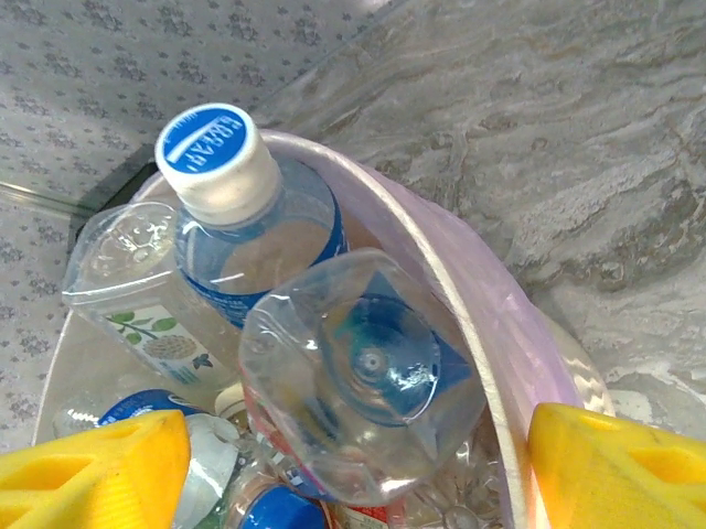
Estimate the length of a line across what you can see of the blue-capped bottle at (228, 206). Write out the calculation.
Physical size ≈ 5.0 cm
Endpoints: (177, 244), (294, 159)
Size in the image = √((294 - 177)² + (244 - 159)²) = 145 px
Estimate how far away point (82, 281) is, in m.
0.18
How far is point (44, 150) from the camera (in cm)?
76.7
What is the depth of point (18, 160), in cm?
78.5
